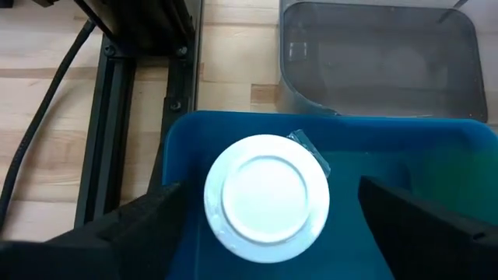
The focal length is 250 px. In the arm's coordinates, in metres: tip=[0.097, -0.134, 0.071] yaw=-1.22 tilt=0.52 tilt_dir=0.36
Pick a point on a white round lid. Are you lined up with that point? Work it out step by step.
White round lid: at (267, 199)
Spot straight below the gripper: (274, 186)
Offset right in the picture: about -0.004 m
Offset up in the picture: about -0.004 m
Picture right, in the arm's axes = (cos(yaw), sin(yaw)) = (cos(-1.22), sin(-1.22)) = (0.344, -0.939)
Picture up, in the arm's axes = (-sin(yaw), cos(yaw)) = (0.939, 0.344)
Move = offset right * picture right + offset up * picture up = -0.004 * (0.344, -0.939) + (-0.004) * (0.939, 0.344) = (-0.005, 0.002) m
Target = tip + move = (0.097, -0.134) + (-0.005, 0.002) = (0.092, -0.132) m
Length of the move = sqrt((-0.005)^2 + 0.002^2) = 0.005 m
Lined up (within 0.02 m)? 0.005 < 0.02, so yes
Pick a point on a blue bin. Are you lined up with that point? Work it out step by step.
Blue bin: at (431, 156)
Spot straight below the gripper: (274, 186)
Offset right in the picture: about 0.121 m
Offset up in the picture: about 0.021 m
Picture right, in the arm's axes = (cos(yaw), sin(yaw)) = (cos(-1.22), sin(-1.22)) = (0.344, -0.939)
Picture up, in the arm's axes = (-sin(yaw), cos(yaw)) = (0.939, 0.344)
Move = offset right * picture right + offset up * picture up = 0.121 * (0.344, -0.939) + 0.021 * (0.939, 0.344) = (0.061, -0.106) m
Target = tip + move = (0.097, -0.134) + (0.061, -0.106) = (0.158, -0.240) m
Length of the move = sqrt(0.061^2 + (-0.106)^2) = 0.122 m
Lined up (within 0.02 m)? 0.122 >= 0.02, so no
